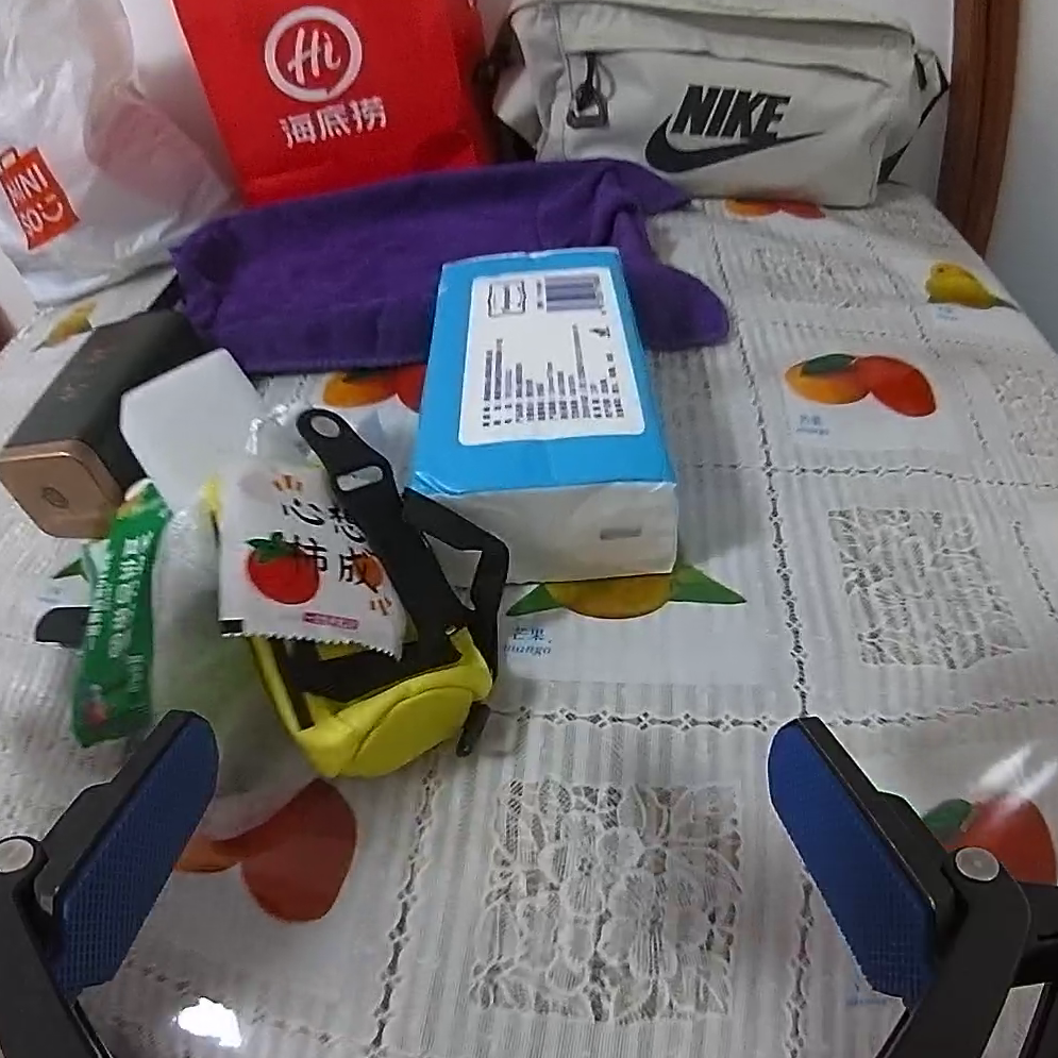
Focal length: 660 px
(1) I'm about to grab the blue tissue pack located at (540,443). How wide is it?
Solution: roughly 8.5 cm
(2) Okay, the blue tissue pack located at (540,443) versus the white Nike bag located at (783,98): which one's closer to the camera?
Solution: The blue tissue pack is closer to the camera.
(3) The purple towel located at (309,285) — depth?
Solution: The camera is 43.6 cm from the purple towel located at (309,285).
